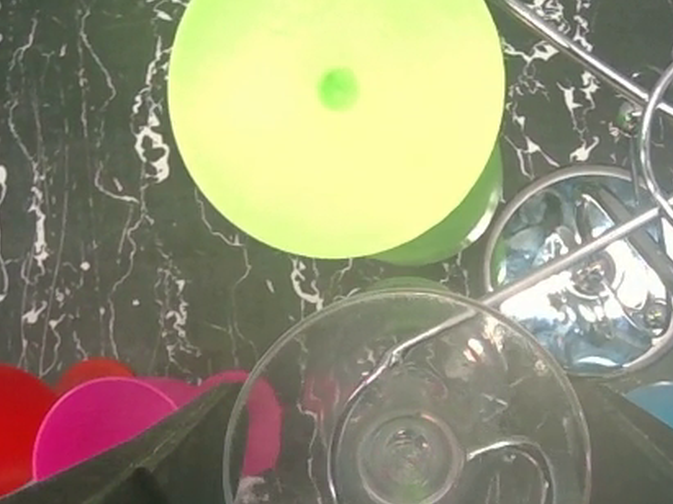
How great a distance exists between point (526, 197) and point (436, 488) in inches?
14.30

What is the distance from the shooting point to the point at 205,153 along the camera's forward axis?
16.6 centimetres

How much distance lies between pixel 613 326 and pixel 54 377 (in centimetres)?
40.2

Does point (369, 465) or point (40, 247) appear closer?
point (369, 465)

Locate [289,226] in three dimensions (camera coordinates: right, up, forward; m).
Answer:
(-0.010, 0.005, 0.163)

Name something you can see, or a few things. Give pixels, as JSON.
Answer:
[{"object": "green glass", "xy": [336, 87]}, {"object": "clear wine glass", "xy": [405, 463]}]

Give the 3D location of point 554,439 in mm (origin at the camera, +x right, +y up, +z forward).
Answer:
(40, -35, 126)

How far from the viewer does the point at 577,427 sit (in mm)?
126

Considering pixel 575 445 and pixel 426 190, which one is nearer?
pixel 575 445

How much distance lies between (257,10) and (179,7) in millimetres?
426

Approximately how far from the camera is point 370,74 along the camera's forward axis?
162mm

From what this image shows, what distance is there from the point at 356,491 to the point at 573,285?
35.7 cm

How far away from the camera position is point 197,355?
1.712 ft

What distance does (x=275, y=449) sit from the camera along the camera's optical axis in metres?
0.133

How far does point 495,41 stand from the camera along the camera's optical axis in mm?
154

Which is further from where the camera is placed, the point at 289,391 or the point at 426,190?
the point at 426,190

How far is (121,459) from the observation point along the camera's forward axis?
0.102 meters

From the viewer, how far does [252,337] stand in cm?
51.4
